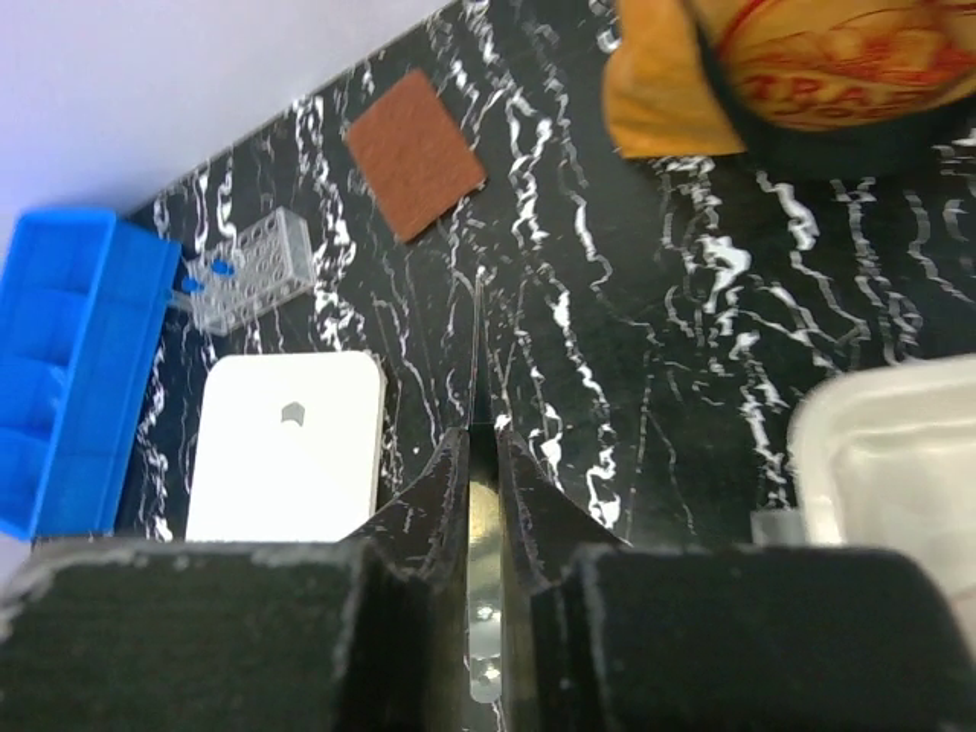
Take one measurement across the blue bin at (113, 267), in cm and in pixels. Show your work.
Real span ≈ 34.3 cm
Edges: (23, 539), (104, 211)
Span in the image = √((104 − 23)² + (539 − 211)²) = 338 px
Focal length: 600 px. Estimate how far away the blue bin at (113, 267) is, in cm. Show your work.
Depth = focal length × real span / span in the image = 600 × 34.3 / 338 = 60.9 cm
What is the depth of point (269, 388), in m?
0.584
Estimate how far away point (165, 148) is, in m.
0.673
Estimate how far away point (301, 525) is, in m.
0.543
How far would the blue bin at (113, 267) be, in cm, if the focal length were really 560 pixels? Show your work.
Depth = focal length × real span / span in the image = 560 × 34.3 / 338 = 56.8 cm
